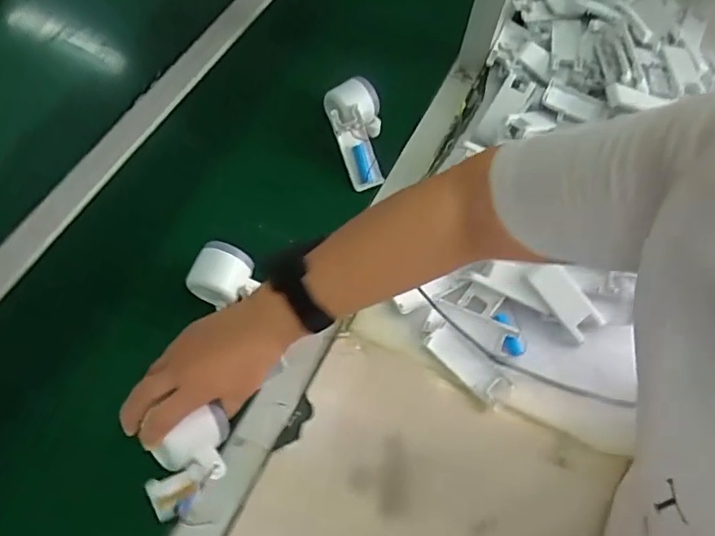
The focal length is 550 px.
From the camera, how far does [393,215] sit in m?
0.419

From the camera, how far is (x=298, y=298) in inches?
17.35

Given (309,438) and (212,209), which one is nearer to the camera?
(309,438)

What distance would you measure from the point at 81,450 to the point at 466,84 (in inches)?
26.19

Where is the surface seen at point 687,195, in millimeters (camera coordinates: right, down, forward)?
(150, -33, 251)

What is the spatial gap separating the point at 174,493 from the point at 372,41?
3.863 feet

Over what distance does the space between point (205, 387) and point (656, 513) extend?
0.321m

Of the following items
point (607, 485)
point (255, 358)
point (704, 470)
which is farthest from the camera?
point (607, 485)

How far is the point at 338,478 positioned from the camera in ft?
1.800

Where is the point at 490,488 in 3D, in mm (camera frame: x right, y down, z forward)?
(133, 219, 550)

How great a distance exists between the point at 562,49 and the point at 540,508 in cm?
58.0

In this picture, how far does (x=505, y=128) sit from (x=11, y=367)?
635 mm

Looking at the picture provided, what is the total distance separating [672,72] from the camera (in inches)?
29.02

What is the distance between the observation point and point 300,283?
438 millimetres

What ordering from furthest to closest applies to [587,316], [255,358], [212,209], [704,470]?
1. [212,209]
2. [587,316]
3. [255,358]
4. [704,470]

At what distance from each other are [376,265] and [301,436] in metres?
0.233

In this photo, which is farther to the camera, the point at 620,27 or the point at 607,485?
the point at 620,27

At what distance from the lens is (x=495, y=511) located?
0.540 metres

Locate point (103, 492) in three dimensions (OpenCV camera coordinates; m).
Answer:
(-0.279, 0.246, 0.607)

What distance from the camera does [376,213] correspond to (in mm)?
430

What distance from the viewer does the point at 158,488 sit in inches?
16.67

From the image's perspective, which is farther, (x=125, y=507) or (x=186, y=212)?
(x=186, y=212)

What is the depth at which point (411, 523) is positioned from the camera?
1.751ft
